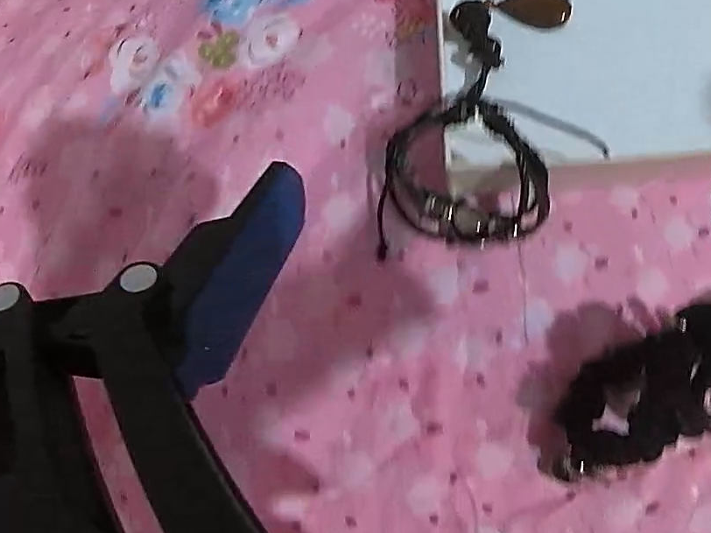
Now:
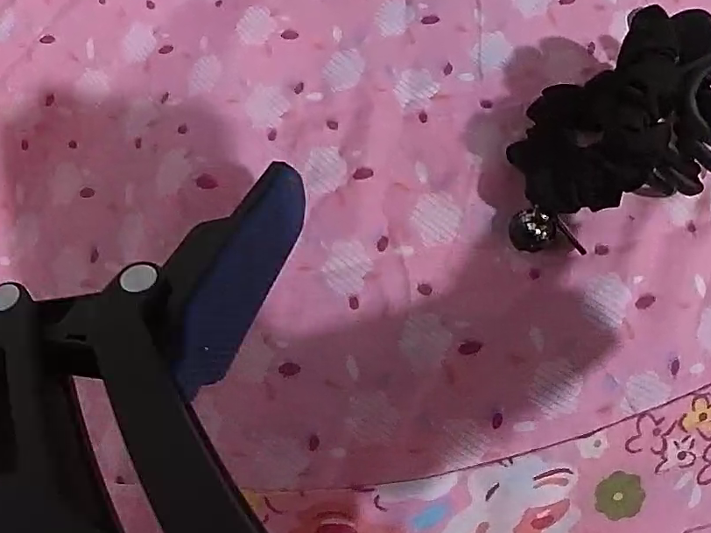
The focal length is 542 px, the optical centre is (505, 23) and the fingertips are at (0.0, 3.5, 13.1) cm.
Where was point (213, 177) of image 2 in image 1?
[306, 432]
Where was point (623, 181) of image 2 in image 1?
[643, 451]
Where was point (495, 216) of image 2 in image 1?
[541, 457]
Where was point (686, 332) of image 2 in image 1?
[681, 524]
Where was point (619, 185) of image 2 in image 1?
[639, 453]
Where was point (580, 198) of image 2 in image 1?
[608, 457]
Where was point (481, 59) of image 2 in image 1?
[526, 325]
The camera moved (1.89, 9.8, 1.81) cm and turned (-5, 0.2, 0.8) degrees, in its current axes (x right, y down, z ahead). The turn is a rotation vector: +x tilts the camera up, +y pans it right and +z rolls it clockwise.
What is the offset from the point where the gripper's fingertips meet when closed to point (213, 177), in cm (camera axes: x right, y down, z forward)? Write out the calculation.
Same point in image 1: (306, 432)
Lens distortion: too large to triangulate
Estimated depth ~ 15.7 cm
Right of the camera ~ -9.8 cm
Down from the camera ~ 5.2 cm
From the fingertips = (right, down, depth) - fingertips = (-9.8, 5.2, 15.7) - (0.0, 3.5, 13.1) = (-9.8, 1.7, 2.6) cm
Would closing now pinch that exact spot? no
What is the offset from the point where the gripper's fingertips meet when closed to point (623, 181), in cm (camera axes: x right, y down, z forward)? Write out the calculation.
Same point in image 1: (643, 451)
Lens distortion: too large to triangulate
Estimated depth ~ 14.0 cm
Right of the camera ~ 3.2 cm
Down from the camera ~ 4.3 cm
From the fingertips = (right, down, depth) - fingertips = (3.2, 4.3, 14.0) - (0.0, 3.5, 13.1) = (3.2, 0.8, 0.9) cm
Would closing now pinch that exact spot? maybe
